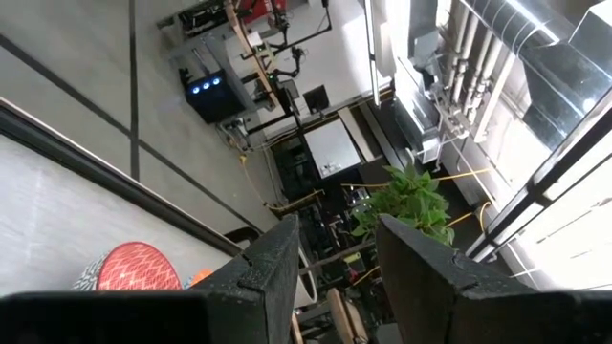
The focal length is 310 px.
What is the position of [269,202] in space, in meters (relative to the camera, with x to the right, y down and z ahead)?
(-0.519, 0.356, 4.048)

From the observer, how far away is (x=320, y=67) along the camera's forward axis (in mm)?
4134

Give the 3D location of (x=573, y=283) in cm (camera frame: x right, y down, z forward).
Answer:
(270.4, 111.2, 313.6)

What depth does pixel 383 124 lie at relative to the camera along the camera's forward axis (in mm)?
4732

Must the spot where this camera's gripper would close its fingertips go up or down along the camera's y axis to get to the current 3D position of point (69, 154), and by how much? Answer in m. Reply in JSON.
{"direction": "up", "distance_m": 0.041}

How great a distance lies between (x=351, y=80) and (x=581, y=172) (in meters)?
3.177

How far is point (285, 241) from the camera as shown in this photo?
82 mm

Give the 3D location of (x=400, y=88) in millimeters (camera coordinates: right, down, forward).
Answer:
(1322, -1254, 4485)

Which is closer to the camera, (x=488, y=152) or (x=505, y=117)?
(x=505, y=117)

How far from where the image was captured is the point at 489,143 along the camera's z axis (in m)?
3.615

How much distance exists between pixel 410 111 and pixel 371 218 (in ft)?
13.341

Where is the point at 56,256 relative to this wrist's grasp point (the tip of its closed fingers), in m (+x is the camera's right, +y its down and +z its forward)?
(-0.250, 0.059, 0.182)

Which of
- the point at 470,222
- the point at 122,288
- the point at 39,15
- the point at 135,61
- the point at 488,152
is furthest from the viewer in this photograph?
the point at 470,222

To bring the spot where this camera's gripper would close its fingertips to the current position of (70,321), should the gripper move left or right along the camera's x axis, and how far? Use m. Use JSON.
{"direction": "left", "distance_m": 0.037}

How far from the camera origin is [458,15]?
9.961 ft

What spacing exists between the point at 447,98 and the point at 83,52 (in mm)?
3624

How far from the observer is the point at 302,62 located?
400.7 cm

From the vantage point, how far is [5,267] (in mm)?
248

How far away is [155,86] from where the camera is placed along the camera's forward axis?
2366mm

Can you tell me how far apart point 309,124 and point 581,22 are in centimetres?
330.7

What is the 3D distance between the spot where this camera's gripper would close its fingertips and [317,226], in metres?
3.839

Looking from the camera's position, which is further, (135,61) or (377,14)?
(377,14)

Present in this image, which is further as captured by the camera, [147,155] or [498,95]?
[498,95]

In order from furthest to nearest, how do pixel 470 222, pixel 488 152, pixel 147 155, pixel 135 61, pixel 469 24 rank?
pixel 470 222
pixel 488 152
pixel 469 24
pixel 135 61
pixel 147 155

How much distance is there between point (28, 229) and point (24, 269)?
0.120 ft

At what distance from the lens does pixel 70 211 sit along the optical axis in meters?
0.324

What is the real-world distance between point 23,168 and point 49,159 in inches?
1.27
